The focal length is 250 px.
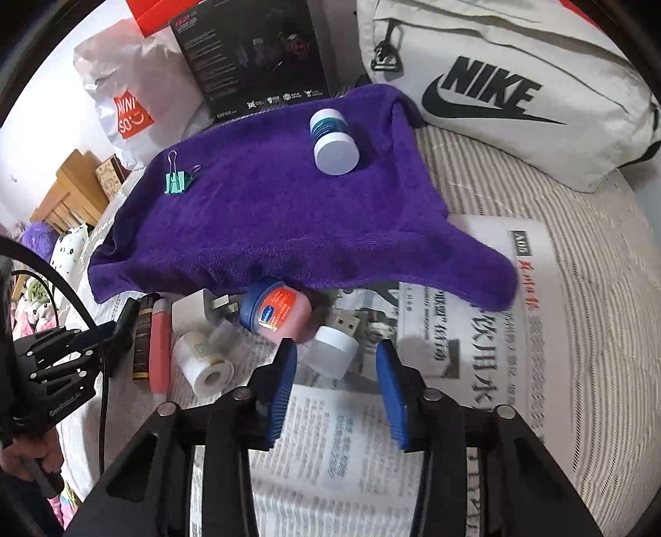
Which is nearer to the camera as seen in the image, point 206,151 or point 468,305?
point 468,305

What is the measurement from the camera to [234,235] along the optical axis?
7.65 inches

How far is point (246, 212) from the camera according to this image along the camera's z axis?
20.4cm

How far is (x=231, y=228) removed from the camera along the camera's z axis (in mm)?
199

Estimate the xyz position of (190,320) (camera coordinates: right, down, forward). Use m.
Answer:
(-0.090, 0.025, 0.137)

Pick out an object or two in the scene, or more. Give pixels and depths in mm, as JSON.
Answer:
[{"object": "pink Vaseline tub", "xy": [277, 308], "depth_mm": 138}, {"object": "small white jar", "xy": [335, 351], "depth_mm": 121}, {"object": "USB stick", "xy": [346, 321], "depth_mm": 145}]

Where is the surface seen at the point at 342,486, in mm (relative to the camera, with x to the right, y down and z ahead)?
(3, 105, 99)

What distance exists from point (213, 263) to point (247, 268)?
0.076ft

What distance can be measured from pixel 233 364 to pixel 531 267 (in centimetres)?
19.9

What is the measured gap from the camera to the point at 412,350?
0.133m

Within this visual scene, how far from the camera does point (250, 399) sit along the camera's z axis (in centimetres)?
7.1

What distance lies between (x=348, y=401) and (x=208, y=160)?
0.313 m

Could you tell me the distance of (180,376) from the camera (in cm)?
14.7

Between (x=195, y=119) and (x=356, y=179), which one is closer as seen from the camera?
(x=356, y=179)

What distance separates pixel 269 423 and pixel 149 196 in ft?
1.091

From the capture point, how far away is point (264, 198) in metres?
0.209

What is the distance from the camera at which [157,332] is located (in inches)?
6.15

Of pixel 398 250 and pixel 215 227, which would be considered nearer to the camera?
pixel 398 250
